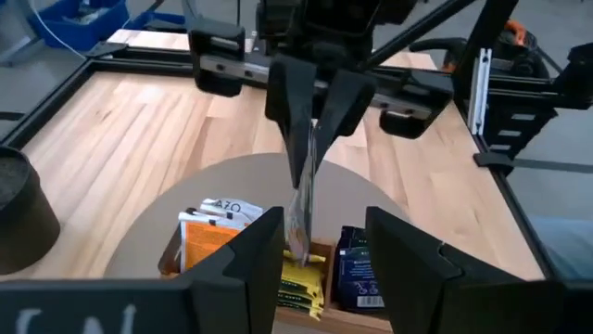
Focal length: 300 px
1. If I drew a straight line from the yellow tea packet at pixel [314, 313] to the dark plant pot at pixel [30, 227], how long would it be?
30.1 cm
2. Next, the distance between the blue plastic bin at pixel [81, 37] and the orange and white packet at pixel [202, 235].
255.3 cm
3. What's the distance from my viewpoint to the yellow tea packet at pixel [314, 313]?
25.4 cm
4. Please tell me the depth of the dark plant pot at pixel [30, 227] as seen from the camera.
30.5 cm
